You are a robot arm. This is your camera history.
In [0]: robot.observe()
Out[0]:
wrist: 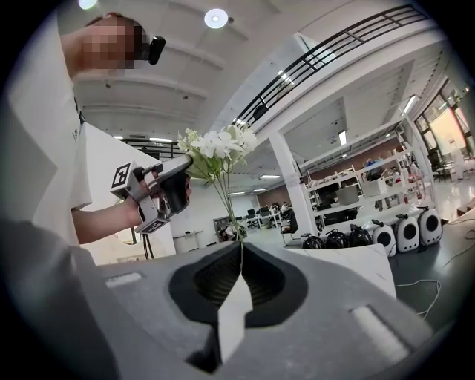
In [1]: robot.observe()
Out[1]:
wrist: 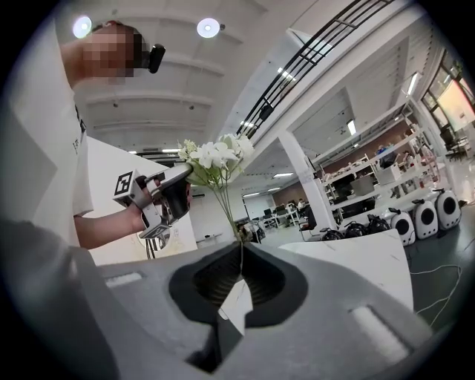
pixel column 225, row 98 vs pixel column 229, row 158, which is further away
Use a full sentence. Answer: As for pixel column 225, row 98 and pixel column 229, row 158, the farther away is pixel column 225, row 98.
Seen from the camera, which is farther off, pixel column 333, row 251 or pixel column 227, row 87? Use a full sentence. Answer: Seen from the camera, of pixel column 333, row 251 and pixel column 227, row 87 the further one is pixel column 227, row 87.
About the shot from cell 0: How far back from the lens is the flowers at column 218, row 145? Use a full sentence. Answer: The estimated depth of the flowers at column 218, row 145 from the camera is 0.6 feet.
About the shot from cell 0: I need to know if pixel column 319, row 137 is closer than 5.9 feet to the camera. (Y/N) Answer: N
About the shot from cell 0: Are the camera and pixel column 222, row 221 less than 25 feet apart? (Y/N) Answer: Y
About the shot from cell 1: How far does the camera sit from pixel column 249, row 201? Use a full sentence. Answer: The camera is separated from pixel column 249, row 201 by 18.0 feet.
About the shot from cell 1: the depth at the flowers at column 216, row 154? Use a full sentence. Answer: The flowers at column 216, row 154 lie at roughly 0.6 feet from the camera.
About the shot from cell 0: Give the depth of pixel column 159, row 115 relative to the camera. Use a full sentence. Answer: From where the picture was taken, pixel column 159, row 115 is about 13.8 feet away.
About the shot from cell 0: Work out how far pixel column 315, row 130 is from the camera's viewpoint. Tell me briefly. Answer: The scene depth at pixel column 315, row 130 is 8.2 feet.
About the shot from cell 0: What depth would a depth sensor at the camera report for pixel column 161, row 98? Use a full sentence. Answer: Pixel column 161, row 98 lies at roughly 11.4 feet from the camera.
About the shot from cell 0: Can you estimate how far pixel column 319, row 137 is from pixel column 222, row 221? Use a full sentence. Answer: The vector from pixel column 222, row 221 to pixel column 319, row 137 has a length of 15.7 feet.
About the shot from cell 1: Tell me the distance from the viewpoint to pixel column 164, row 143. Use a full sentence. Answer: From the lens, pixel column 164, row 143 is about 18.4 feet away.
